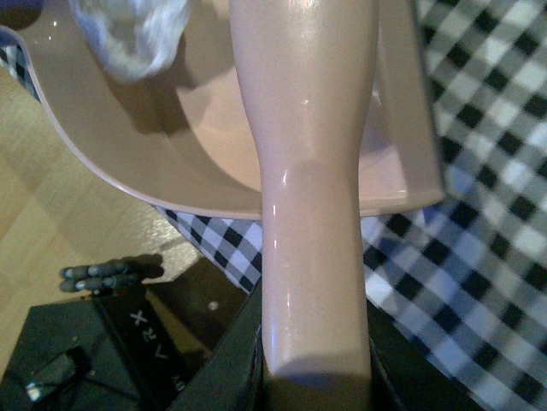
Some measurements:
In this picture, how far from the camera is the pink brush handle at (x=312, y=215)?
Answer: about 0.076 meters
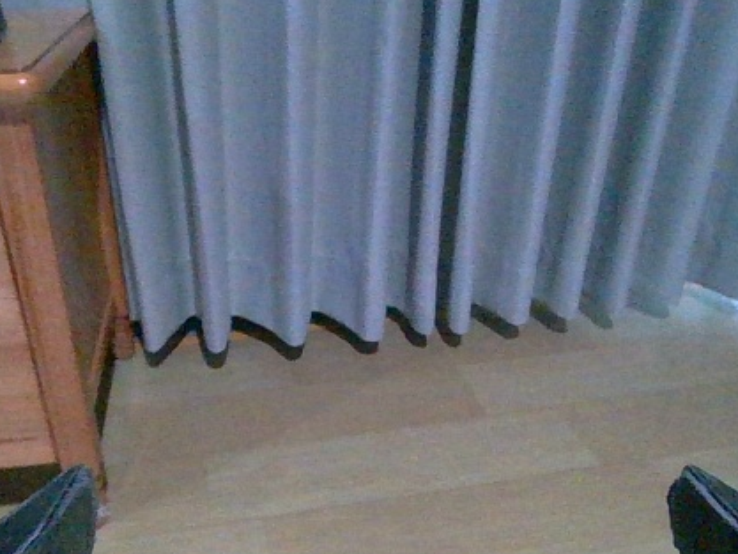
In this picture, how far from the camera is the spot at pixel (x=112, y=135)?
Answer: about 0.890 meters
